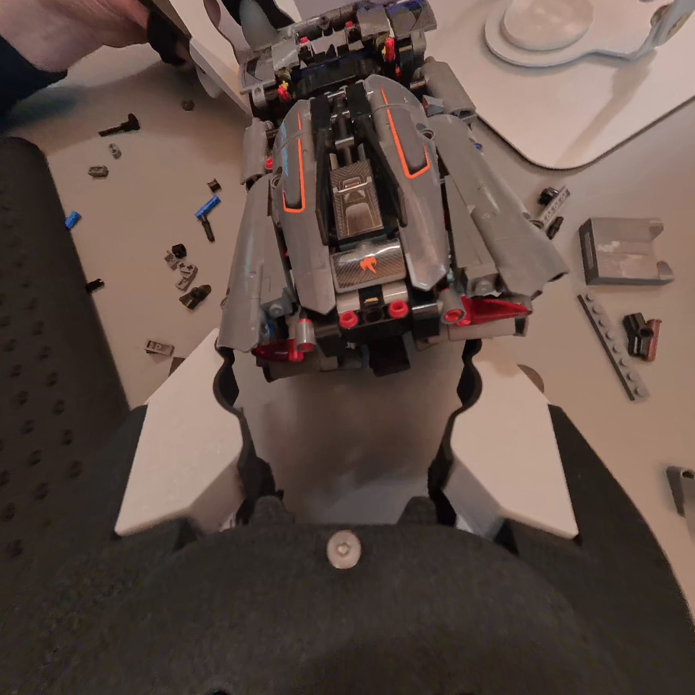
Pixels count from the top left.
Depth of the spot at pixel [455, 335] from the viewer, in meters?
It's 0.101m away.
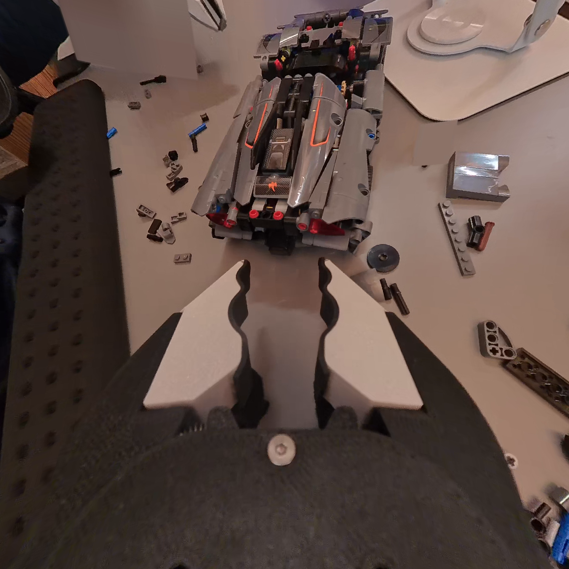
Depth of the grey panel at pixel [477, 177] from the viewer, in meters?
It's 0.189m away.
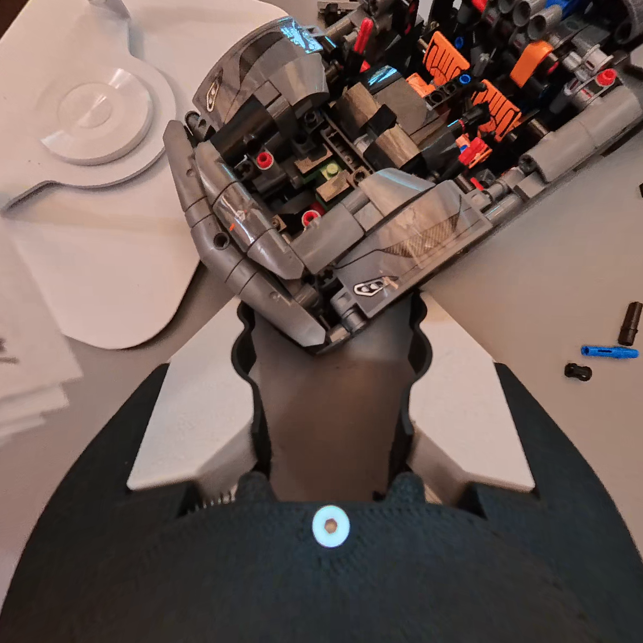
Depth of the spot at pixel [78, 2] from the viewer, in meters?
It's 0.189m away.
